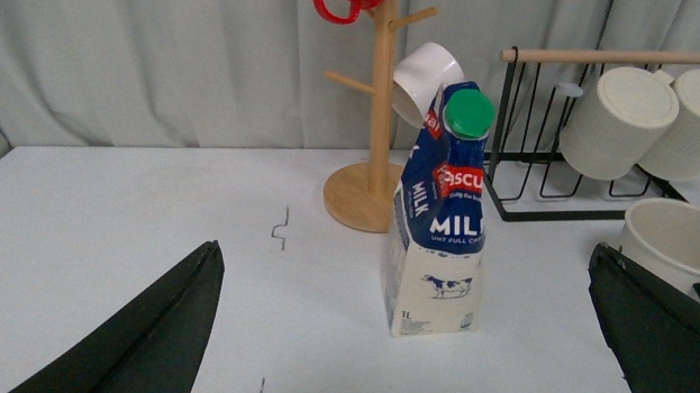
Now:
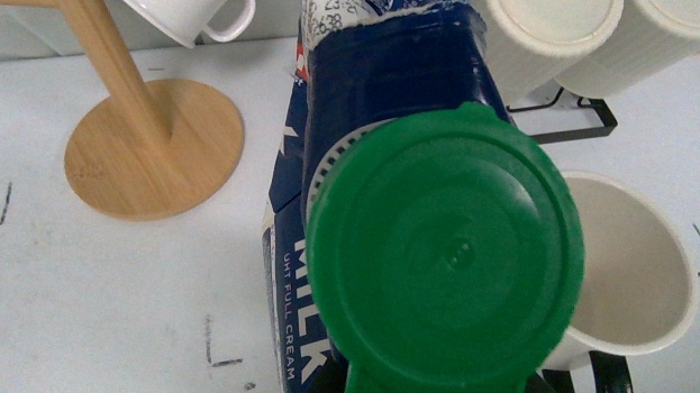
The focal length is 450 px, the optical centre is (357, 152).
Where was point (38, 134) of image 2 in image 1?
[298, 184]
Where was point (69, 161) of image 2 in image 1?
[326, 195]
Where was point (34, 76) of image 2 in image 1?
[290, 155]
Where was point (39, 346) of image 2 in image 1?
[322, 286]
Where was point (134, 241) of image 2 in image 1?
[369, 242]
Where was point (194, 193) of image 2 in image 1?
hidden
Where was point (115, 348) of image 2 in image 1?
[368, 292]
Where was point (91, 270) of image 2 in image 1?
[345, 253]
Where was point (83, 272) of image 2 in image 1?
[340, 254]
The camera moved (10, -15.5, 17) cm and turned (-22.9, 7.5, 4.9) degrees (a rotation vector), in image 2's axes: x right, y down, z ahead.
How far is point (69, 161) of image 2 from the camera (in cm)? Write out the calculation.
Match in image 1: (326, 195)
Lens distortion: small
With the camera's turn undone = (326, 195) rotated by (22.9, -7.5, -4.9) degrees = (259, 15)
Disparity in x = 259 - 69 = 190 px
Pixels from centre = 259 - 357 = -98 px
Depth = (focal length × move right - pixels from centre × move ahead) / disparity = (450 × 10 - (-98) × 17) / 190 = (4500 - (-1666)) / 190 = 6166 / 190 = 32.5 cm
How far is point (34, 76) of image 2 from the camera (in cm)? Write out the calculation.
Match in image 1: (290, 155)
Lens distortion: small
With the camera's turn undone = (290, 155) rotated by (22.9, -7.5, -4.9) degrees = (212, -28)
Disparity in x = 212 - 34 = 178 px
Pixels from centre = 212 - 357 = -145 px
Depth = (focal length × move right - pixels from centre × move ahead) / disparity = (450 × 10 - (-145) × 17) / 178 = (4500 - (-2465)) / 178 = 6965 / 178 = 39.1 cm
